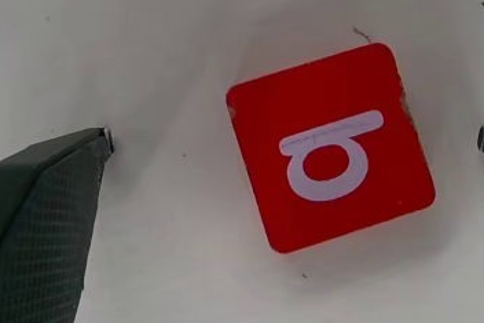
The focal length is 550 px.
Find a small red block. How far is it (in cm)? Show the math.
Position in the image: (325, 128)
Edges: (305, 65), (356, 229)
Span in pixels = √((356 − 305)² + (229 − 65)²) = 172 px
Real span ≈ 3.0 cm
Distance from the camera = focal length × real span ÷ span in pixels = 550 × 3.0 ÷ 172 = 9.6 cm
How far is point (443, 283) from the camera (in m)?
0.105
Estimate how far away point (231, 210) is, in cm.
10.7
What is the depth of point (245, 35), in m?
0.110
